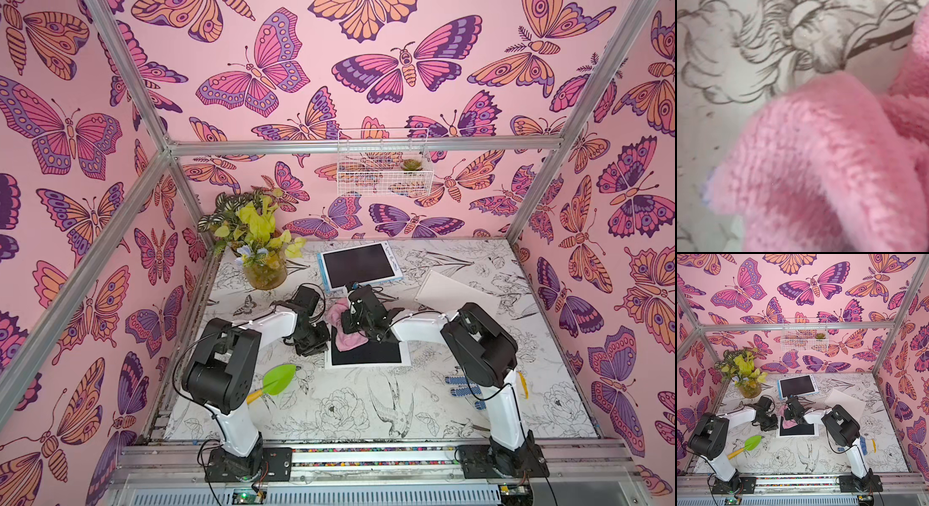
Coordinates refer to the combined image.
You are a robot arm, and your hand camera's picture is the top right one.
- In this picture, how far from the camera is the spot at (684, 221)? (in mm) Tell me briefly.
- The spot at (684, 221) has a depth from the camera of 159 millimeters.
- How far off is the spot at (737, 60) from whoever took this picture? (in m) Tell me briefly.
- From the lens, the spot at (737, 60) is about 0.157 meters away.
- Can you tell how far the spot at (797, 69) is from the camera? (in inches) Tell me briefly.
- The range from the camera to the spot at (797, 69) is 5.5 inches.
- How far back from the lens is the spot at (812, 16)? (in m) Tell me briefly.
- Looking through the camera, the spot at (812, 16) is about 0.140 meters away.
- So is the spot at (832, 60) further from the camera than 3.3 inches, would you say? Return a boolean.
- True
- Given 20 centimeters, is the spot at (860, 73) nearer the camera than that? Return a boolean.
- True
